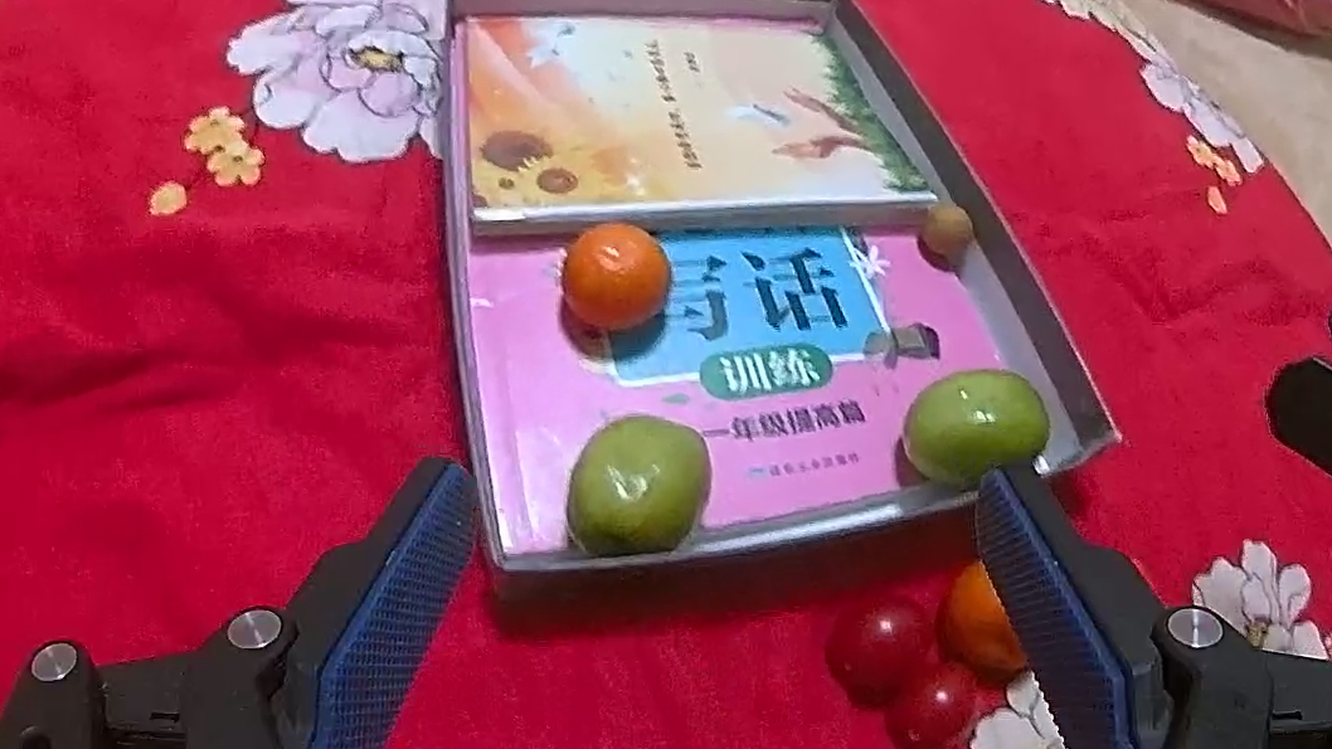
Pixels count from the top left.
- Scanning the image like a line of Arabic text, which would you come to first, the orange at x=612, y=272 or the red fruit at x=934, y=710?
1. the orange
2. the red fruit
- 2
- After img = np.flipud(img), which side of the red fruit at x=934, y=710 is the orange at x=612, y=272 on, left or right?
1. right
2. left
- 2
